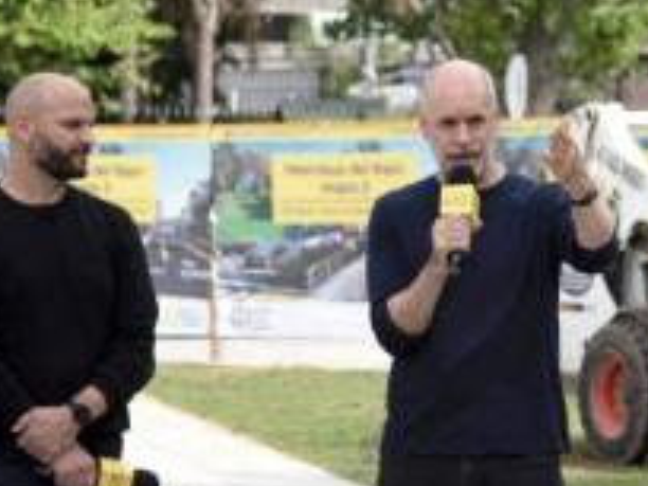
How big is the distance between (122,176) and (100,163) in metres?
0.26

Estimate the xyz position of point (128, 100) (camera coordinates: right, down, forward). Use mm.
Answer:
(-3210, -2352, 54056)

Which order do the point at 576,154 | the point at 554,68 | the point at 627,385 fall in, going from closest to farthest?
the point at 576,154 < the point at 627,385 < the point at 554,68

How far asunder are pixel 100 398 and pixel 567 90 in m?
54.7

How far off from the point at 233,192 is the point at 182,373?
422 cm

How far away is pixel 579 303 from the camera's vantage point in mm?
26489

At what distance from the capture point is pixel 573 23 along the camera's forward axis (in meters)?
57.9

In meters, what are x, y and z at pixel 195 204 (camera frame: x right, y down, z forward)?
(-1.27, -0.38, 32.48)

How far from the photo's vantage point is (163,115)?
66764 mm

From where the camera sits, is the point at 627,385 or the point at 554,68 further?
the point at 554,68

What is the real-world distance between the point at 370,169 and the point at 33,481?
80.4 feet

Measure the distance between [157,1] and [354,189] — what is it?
29294mm

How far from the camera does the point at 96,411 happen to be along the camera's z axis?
302 inches

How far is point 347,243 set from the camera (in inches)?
1272

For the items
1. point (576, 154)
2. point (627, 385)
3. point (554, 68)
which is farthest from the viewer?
point (554, 68)

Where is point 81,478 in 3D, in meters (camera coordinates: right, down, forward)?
(-0.56, 0.55, 7.64)

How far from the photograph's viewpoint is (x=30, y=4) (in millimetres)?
47765

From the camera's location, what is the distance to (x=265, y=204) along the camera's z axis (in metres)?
32.3

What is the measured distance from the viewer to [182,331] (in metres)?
32.4

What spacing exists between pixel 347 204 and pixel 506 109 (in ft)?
55.5

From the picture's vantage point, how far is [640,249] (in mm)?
21237

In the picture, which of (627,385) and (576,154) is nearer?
(576,154)
